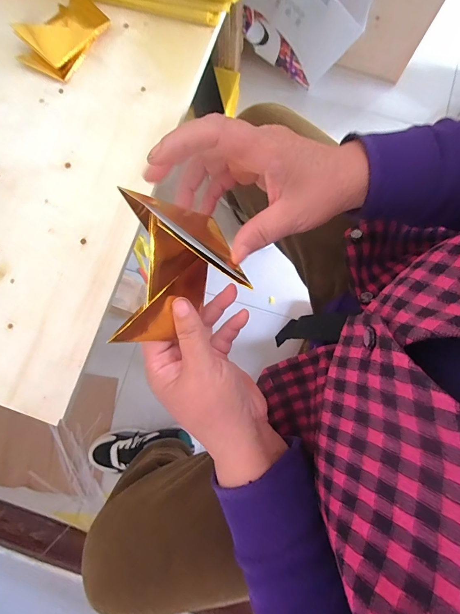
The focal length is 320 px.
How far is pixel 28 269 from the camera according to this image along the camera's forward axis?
1.302 ft

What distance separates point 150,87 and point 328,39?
0.544 metres

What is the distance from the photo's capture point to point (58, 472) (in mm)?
747

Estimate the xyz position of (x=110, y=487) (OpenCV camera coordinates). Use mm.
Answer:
(-268, 403, 723)

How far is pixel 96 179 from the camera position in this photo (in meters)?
0.416

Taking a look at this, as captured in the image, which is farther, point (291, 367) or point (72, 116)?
point (72, 116)

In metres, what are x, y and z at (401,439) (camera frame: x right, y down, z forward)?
(0.092, 0.071, 0.173)

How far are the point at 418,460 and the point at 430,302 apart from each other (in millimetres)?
87

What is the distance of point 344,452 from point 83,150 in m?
0.451

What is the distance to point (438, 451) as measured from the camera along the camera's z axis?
0.507ft

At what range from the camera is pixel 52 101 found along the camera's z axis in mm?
433

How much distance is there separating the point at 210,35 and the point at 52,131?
25.1 cm

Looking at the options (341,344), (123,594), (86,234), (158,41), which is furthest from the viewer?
(158,41)

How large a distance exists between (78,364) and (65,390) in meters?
0.033

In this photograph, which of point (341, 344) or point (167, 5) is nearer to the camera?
point (341, 344)

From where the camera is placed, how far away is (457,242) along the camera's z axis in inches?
8.11

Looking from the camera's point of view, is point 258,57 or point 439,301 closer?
point 439,301

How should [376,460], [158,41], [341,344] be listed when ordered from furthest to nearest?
[158,41] > [341,344] > [376,460]

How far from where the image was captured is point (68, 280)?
393mm

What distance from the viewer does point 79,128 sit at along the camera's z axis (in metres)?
0.428

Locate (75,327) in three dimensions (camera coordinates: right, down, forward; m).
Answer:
(-0.183, 0.025, 0.385)

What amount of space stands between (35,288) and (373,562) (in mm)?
412

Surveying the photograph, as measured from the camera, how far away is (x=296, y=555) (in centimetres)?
20.9
